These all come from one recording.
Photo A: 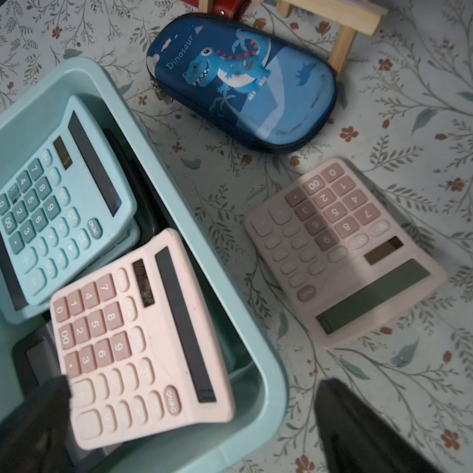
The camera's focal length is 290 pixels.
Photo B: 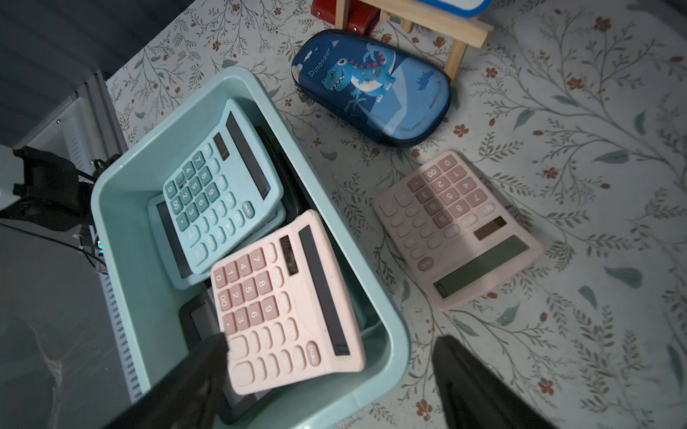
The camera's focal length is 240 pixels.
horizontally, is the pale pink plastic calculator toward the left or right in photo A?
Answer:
right
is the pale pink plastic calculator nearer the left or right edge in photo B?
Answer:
right
